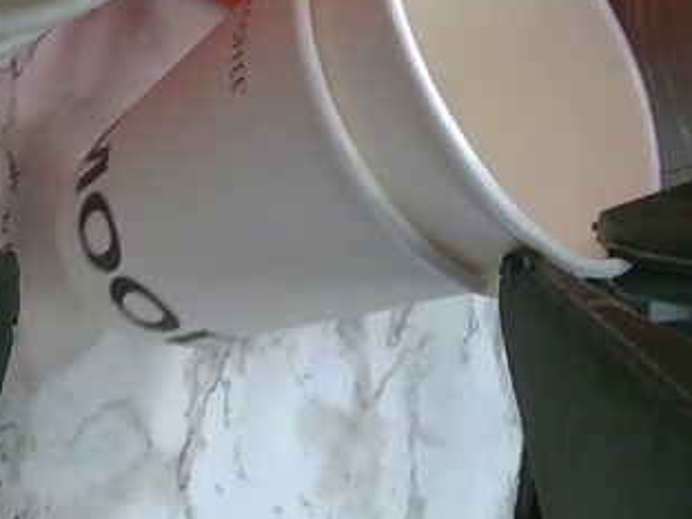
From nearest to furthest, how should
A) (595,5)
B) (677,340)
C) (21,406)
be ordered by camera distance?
(677,340), (595,5), (21,406)

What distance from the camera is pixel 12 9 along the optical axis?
90 millimetres

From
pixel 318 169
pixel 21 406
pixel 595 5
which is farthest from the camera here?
pixel 21 406

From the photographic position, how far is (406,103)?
5.25 inches

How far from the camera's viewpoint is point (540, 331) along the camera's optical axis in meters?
0.130

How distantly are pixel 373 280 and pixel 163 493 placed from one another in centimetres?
14.4

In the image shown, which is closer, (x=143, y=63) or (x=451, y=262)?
(x=451, y=262)

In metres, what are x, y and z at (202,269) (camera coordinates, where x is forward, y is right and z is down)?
(0.189, -0.031, 0.002)

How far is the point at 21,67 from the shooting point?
25.5 centimetres

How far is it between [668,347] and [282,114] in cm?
7.7

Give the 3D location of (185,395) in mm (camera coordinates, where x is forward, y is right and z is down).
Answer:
(289, -53, 44)

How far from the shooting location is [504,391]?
449mm

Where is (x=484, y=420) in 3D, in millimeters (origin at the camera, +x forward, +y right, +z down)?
(430, 65, 75)

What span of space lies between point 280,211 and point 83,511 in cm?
13.7

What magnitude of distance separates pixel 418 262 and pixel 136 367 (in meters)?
0.148

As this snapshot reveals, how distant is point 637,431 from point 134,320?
5.86 inches

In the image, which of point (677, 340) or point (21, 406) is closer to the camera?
point (677, 340)

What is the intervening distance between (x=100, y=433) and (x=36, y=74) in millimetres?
111

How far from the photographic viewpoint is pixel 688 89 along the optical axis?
0.274 metres

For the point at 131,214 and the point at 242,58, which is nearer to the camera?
the point at 242,58

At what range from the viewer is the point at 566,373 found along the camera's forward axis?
0.119 metres

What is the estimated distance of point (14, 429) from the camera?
0.240 m

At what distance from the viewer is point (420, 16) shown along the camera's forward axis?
195 mm
